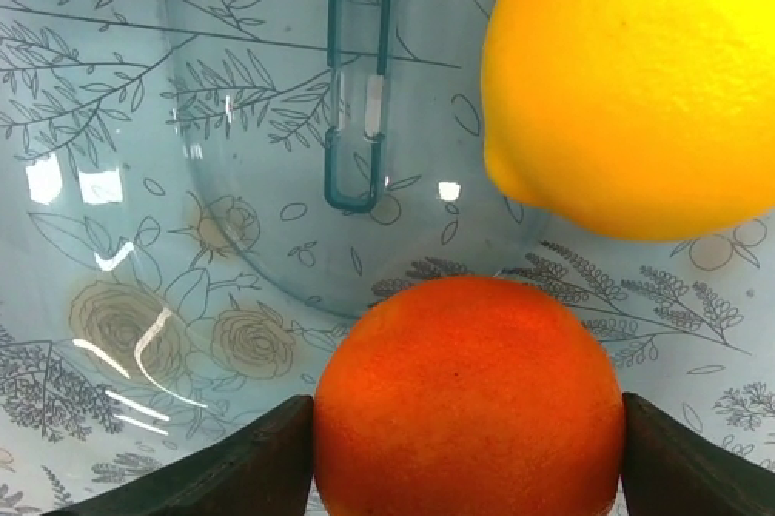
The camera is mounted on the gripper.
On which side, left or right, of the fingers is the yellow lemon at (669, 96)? right
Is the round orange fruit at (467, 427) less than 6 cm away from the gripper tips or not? yes
